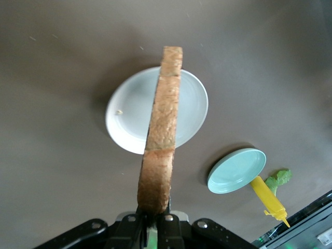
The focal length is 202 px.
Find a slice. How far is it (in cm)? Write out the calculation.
Position in the image: (162, 132)
Edge pixels: (148, 128), (176, 131)
Size in the image = √((176 - 148)² + (131 - 128)²) = 28 px
Actual size ≈ 1.7 cm
Depth = focal length · actual size / size in the image = 202 · 1.7 / 28 = 12.3 cm
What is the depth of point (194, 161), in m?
0.553
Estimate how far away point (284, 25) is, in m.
0.374
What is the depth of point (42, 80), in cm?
30.1
